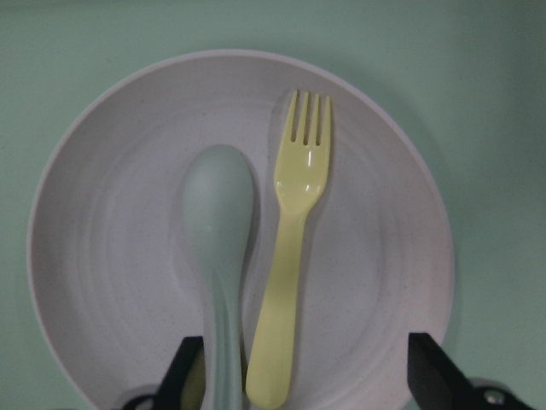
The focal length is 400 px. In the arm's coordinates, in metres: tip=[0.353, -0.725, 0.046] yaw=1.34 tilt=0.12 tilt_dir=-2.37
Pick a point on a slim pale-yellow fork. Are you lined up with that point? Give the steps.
Slim pale-yellow fork: pixel (295, 257)
Going straight down, the gripper lands at: (307, 316)
Offset right in the image ≈ -0.005 m
Offset up in the image ≈ 0.033 m
Image right, in the arm's axes = (cos(yaw), sin(yaw)) = (cos(1.34), sin(1.34)) = (0.229, 0.973)
Image up, in the arm's axes = (-sin(yaw), cos(yaw)) = (-0.973, 0.229)
Move = offset right × image right + offset up × image up = -0.005 × (0.229, 0.973) + 0.033 × (-0.973, 0.229) = (-0.033, 0.003) m
New position = tip + move = (0.353, -0.725) + (-0.033, 0.003) = (0.320, -0.722) m
Distance to move = √((-0.033)² + 0.003²) = 0.033 m
Lined up (within 0.02 m)? 0.033 ≥ 0.02, so no
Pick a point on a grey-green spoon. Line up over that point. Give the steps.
Grey-green spoon: pixel (217, 222)
Going straight down, the gripper lands at: (307, 316)
Offset right in the image ≈ -0.041 m
Offset up in the image ≈ 0.050 m
Image right, in the arm's axes = (cos(yaw), sin(yaw)) = (cos(1.34), sin(1.34)) = (0.229, 0.973)
Image up, in the arm's axes = (-sin(yaw), cos(yaw)) = (-0.973, 0.229)
Move = offset right × image right + offset up × image up = -0.041 × (0.229, 0.973) + 0.050 × (-0.973, 0.229) = (-0.058, -0.028) m
New position = tip + move = (0.353, -0.725) + (-0.058, -0.028) = (0.295, -0.753) m
Distance to move = √((-0.058)² + (-0.028)²) = 0.064 m
Lined up to begin with (within 0.02 m)? 0.064 ≥ 0.02, so no
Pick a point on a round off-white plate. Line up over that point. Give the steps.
Round off-white plate: pixel (112, 257)
Going straight down, the gripper lands at: (307, 316)
Offset right in the image ≈ -0.101 m
Offset up in the image ≈ 0.032 m
Image right, in the arm's axes = (cos(yaw), sin(yaw)) = (cos(1.34), sin(1.34)) = (0.229, 0.973)
Image up, in the arm's axes = (-sin(yaw), cos(yaw)) = (-0.973, 0.229)
Move = offset right × image right + offset up × image up = -0.101 × (0.229, 0.973) + 0.032 × (-0.973, 0.229) = (-0.054, -0.091) m
New position = tip + move = (0.353, -0.725) + (-0.054, -0.091) = (0.299, -0.816) m
Distance to move = √((-0.054)² + (-0.091)²) = 0.106 m
Lined up to begin with (within 0.02 m)? 0.106 ≥ 0.02, so no
